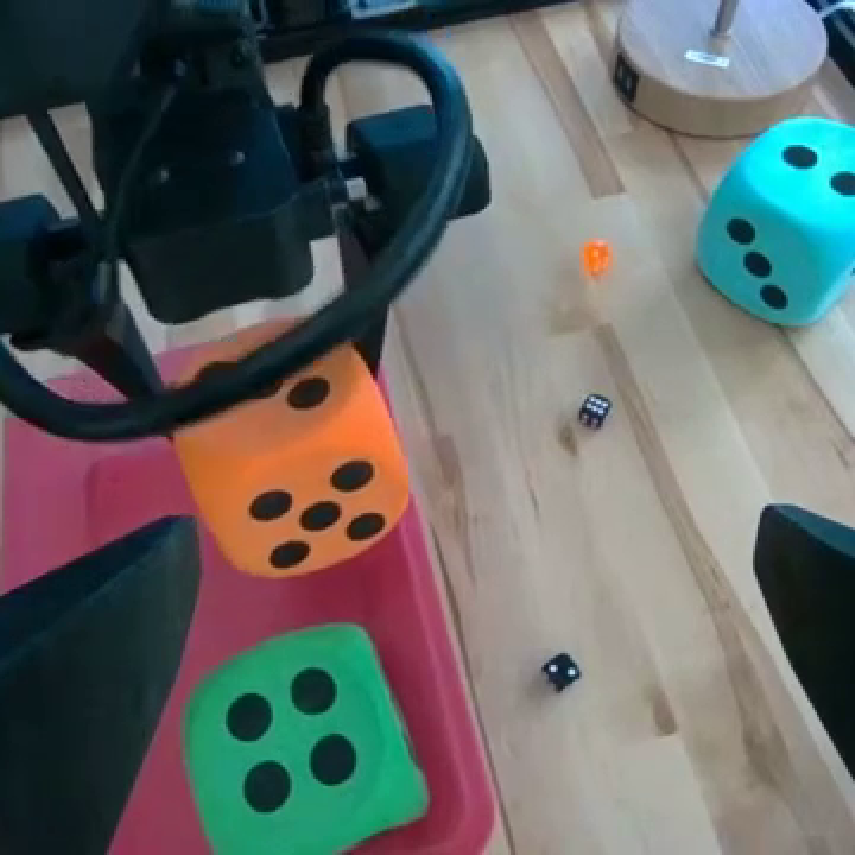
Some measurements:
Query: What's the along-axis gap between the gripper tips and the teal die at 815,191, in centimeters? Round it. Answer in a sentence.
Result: Along where the gripper points, the separation between its tips and the teal die at 815,191 is 32 cm.
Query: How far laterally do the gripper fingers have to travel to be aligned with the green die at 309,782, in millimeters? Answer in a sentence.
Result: The arm's lateral step to align the jaws with the green die at 309,782 is 51 mm left.
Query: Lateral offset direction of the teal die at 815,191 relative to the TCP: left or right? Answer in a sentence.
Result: The teal die at 815,191 is positioned to the gripper's right.
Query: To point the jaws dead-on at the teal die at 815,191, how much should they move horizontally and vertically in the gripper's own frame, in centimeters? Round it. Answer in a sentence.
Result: In the gripper's frame, pointing the fingers straight at the teal die at 815,191 calls for a shift of 19 cm right and 3 cm up.
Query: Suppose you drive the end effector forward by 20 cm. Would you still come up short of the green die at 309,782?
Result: no
